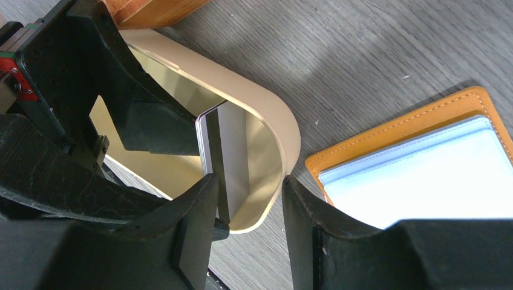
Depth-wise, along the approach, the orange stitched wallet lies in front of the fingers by 1.6 cm.
